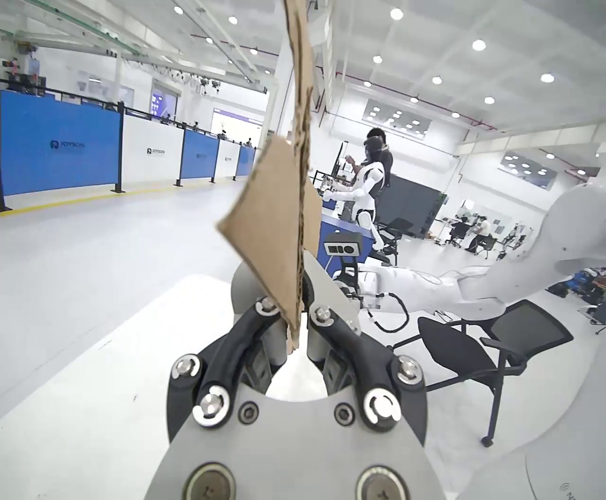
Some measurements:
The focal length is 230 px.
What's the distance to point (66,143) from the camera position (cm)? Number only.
219
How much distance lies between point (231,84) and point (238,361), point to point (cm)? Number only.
818
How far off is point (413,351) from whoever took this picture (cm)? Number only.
184
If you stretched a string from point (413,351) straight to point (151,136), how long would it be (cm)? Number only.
432
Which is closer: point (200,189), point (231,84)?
point (200,189)
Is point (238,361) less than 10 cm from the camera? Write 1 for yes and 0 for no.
1
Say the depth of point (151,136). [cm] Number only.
330
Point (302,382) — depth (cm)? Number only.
51
